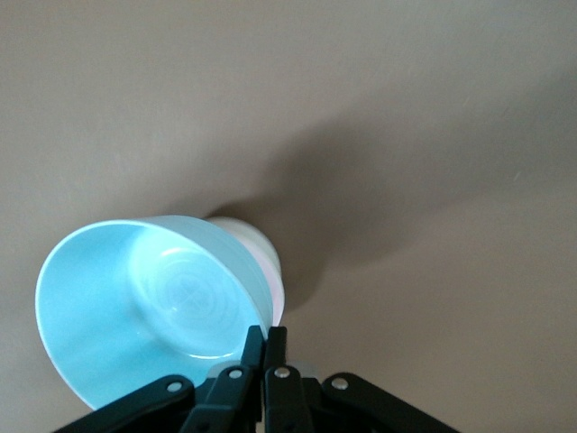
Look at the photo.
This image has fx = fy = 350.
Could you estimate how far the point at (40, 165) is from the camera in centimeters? 29.2 cm
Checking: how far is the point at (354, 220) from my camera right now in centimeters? 27.4 cm
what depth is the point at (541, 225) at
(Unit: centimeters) 25.2 cm
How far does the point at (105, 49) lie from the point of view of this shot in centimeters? 25.6 cm
